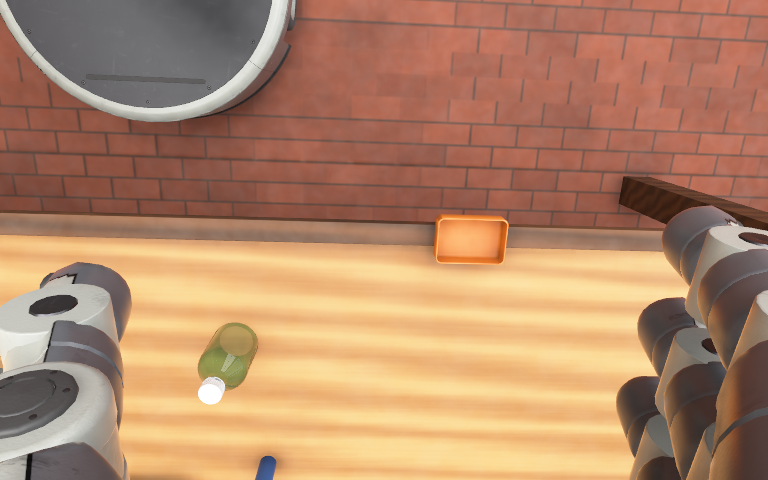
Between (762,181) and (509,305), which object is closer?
(509,305)

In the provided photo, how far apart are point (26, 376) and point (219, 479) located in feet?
2.610

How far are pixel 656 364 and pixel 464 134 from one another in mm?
1264

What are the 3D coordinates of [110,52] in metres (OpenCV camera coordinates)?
(-0.563, -0.386, 1.018)

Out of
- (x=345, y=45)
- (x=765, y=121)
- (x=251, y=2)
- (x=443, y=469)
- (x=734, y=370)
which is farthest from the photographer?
(x=765, y=121)

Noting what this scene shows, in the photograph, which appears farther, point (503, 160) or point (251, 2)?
point (503, 160)

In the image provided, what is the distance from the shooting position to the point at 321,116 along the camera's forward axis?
4.348ft

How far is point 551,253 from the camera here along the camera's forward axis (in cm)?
69.6

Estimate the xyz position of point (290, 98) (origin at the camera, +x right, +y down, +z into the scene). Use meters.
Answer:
(-0.247, -0.374, 1.309)

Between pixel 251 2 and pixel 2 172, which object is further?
pixel 2 172

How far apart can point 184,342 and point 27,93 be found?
3.278ft

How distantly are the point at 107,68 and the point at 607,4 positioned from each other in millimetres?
1202

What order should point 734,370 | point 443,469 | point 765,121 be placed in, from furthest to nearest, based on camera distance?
point 765,121 → point 443,469 → point 734,370

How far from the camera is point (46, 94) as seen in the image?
128.0cm

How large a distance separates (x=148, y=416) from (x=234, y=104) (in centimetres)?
74.8

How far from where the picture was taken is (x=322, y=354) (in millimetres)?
726

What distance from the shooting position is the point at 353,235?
2.177 feet

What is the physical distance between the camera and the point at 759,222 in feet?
3.035

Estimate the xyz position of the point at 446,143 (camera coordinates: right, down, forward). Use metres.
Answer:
(0.172, -0.265, 1.360)

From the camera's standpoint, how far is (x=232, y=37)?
101.9 cm

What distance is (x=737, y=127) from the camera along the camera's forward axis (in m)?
1.381

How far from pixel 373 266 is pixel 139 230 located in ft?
1.026

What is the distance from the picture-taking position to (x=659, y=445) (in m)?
0.137
